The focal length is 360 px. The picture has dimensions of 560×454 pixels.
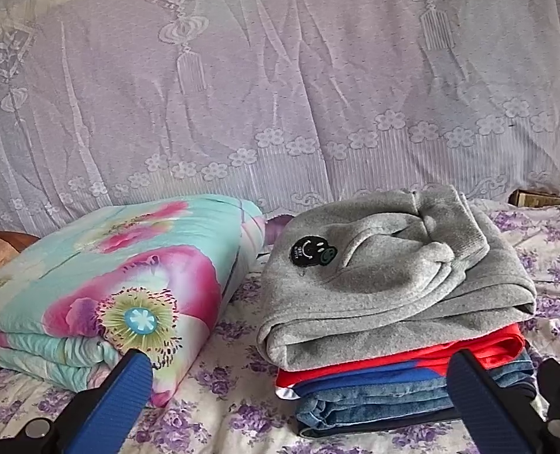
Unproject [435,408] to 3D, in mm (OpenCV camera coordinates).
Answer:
(142, 166, 278)

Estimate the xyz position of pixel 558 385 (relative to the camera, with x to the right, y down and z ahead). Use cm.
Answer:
(10.7, 5.9, 9.7)

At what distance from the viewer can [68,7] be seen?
0.560 m

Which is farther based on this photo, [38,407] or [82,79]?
[82,79]

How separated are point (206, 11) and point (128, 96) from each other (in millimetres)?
219

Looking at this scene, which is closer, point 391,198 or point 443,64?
point 391,198

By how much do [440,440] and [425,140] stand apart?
46.3 centimetres

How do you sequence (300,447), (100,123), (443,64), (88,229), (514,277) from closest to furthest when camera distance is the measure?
(514,277)
(300,447)
(443,64)
(88,229)
(100,123)

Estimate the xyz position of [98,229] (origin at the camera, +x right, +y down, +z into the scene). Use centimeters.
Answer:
(-31.5, 0.0, 57.1)

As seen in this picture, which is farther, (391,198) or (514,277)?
(391,198)

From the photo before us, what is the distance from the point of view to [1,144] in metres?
0.663

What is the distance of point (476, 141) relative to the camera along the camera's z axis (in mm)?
522

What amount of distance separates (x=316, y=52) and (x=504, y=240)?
0.441 metres

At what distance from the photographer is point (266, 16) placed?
0.562 m

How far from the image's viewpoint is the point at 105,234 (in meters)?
0.535

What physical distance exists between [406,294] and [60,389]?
1.329 ft

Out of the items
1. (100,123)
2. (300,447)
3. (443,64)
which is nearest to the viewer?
(300,447)

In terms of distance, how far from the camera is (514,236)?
1.588ft

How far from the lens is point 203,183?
67.6 centimetres

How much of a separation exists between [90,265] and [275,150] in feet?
1.214

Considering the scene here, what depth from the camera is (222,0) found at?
55.9cm

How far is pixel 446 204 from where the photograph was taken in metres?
0.321

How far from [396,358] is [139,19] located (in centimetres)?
70.2
